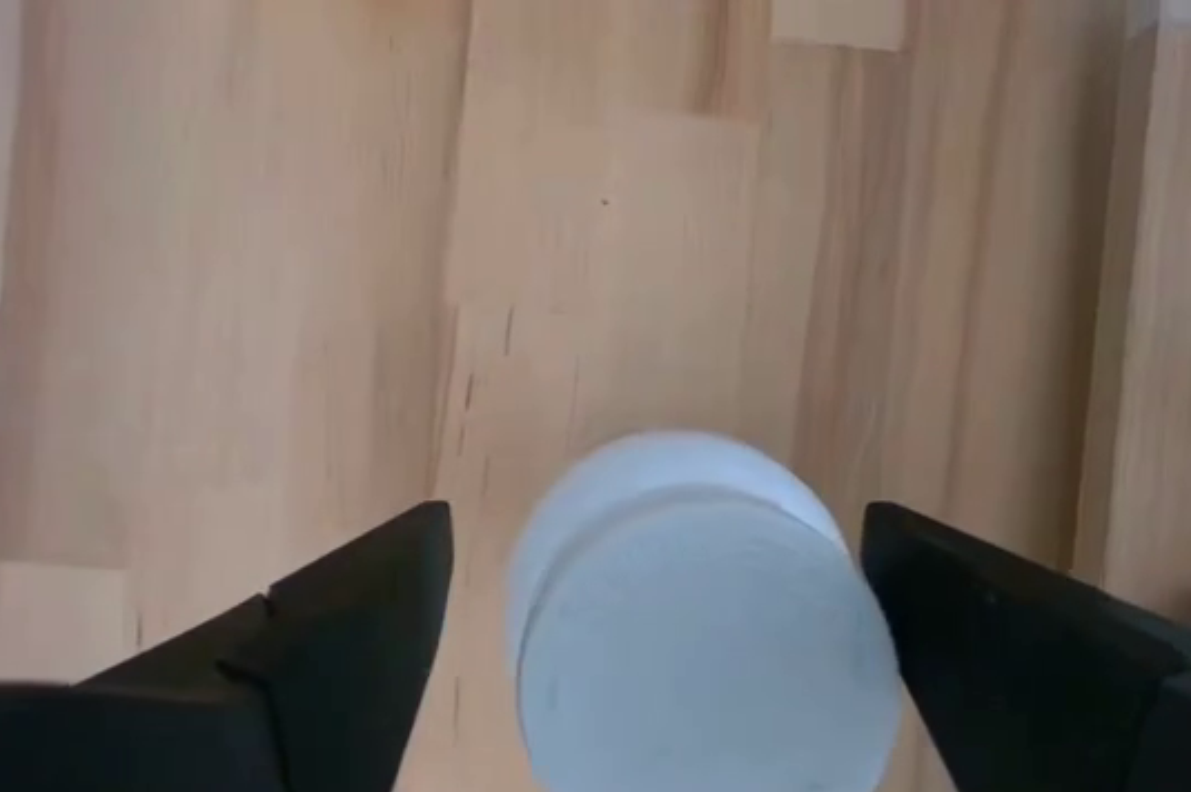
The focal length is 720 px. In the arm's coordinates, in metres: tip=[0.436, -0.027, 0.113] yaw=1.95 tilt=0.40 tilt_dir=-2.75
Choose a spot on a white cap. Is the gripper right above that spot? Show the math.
White cap: pixel (693, 612)
Where the gripper would land: (666, 527)
Offset right in the image ~ 0.001 m
Offset up in the image ~ -0.007 m
Image right, in the arm's axes = (cos(yaw), sin(yaw)) = (cos(1.95), sin(1.95)) = (-0.370, 0.929)
Image up, in the arm's axes = (-sin(yaw), cos(yaw)) = (-0.929, -0.370)
Move = offset right * image right + offset up * image up = 0.001 * (-0.370, 0.929) + (-0.007) * (-0.929, -0.370) = (0.006, 0.004) m
Target = tip + move = (0.436, -0.027) + (0.006, 0.004) = (0.442, -0.023) m
Distance to move = sqrt(0.006**2 + 0.004**2) = 0.007 m
Lined up (within 0.02 m)? 0.007 < 0.02, so yes
